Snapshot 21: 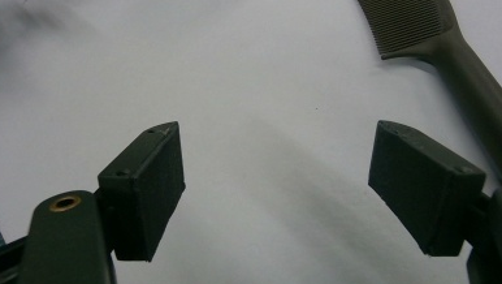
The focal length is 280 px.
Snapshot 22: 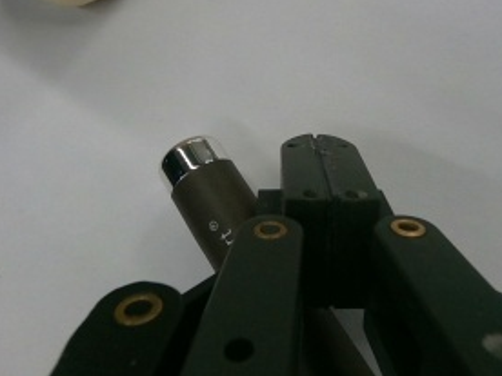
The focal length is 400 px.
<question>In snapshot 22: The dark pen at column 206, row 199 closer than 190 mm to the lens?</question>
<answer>yes</answer>
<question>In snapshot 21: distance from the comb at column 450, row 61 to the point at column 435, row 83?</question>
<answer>14 mm</answer>
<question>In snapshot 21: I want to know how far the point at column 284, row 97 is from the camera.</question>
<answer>183 mm</answer>
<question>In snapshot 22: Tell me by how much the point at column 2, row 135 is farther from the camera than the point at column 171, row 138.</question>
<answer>22 mm</answer>
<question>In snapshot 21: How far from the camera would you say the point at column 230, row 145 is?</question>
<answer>175 mm</answer>
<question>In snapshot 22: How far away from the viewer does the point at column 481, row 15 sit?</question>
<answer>113 mm</answer>
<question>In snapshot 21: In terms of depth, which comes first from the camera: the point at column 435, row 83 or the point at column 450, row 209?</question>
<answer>the point at column 450, row 209</answer>
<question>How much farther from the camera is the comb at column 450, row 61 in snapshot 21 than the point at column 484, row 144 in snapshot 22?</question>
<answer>52 mm</answer>
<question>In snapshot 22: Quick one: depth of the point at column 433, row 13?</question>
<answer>118 mm</answer>
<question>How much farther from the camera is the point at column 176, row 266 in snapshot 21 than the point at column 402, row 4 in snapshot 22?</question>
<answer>25 mm</answer>
